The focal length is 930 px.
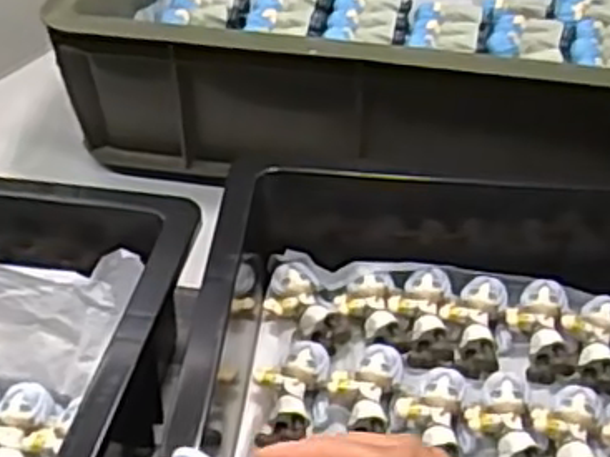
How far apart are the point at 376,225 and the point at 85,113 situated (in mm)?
207

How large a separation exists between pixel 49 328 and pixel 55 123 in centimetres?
22.8

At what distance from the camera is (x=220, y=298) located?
1.435 ft

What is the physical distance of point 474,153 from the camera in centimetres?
58.8

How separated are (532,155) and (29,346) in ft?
1.042

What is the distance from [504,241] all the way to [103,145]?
27.5 centimetres

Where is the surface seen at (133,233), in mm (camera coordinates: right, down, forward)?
(-93, 3, 515)

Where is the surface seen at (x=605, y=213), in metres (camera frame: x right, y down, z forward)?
(0.187, -0.009, 0.566)

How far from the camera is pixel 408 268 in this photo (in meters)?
0.530

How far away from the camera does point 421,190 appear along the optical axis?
0.599 meters

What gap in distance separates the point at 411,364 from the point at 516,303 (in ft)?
0.229

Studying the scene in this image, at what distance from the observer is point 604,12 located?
693 millimetres

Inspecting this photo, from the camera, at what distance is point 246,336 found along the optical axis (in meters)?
0.512

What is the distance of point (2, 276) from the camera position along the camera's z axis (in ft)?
1.557

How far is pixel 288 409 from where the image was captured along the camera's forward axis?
46.7 centimetres

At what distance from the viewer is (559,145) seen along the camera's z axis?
0.567 metres

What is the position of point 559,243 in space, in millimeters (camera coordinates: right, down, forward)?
(156, 9, 558)
